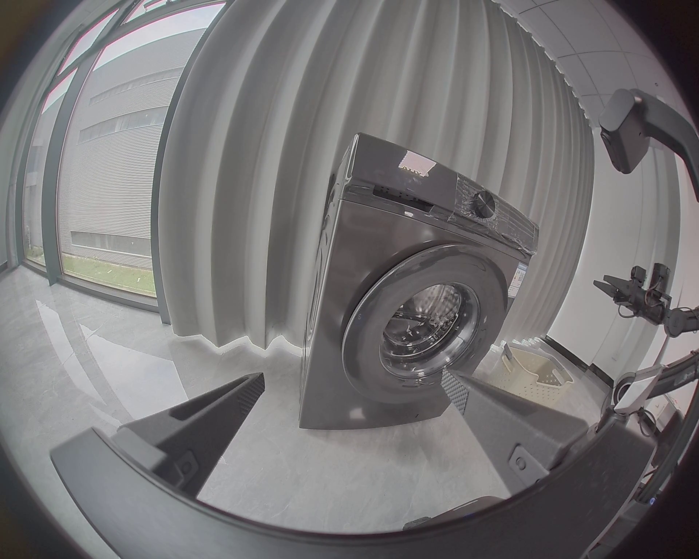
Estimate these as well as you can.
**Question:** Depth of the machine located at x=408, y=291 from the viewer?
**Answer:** 36 cm

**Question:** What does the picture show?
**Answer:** A wide-angle gripper camera view of a dark grey washing machine in front of a pale curtain.

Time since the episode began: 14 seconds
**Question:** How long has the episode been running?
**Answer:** 14 seconds

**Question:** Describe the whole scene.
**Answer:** A dark grey front-loading washing machine stands on a pale, glossy floor in front of a light pleated curtain, with a light-coloured basket beside it. Tall windows on the left look out on a building and a strip of grass. Two dark gripper fingers reach in from the bottom, and more black robotic equipment is visible on the right.

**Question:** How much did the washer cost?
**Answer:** Can't tell from the photo.

